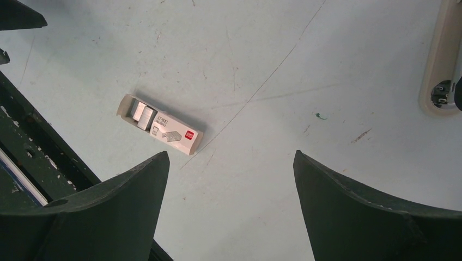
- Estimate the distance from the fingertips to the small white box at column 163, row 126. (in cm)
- 13.5 centimeters.
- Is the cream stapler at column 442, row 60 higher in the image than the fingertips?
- Yes.
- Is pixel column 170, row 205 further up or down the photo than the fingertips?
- Down.
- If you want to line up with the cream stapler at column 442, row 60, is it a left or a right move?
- Right.
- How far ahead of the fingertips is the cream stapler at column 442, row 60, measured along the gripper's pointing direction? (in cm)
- 10.7 centimeters.
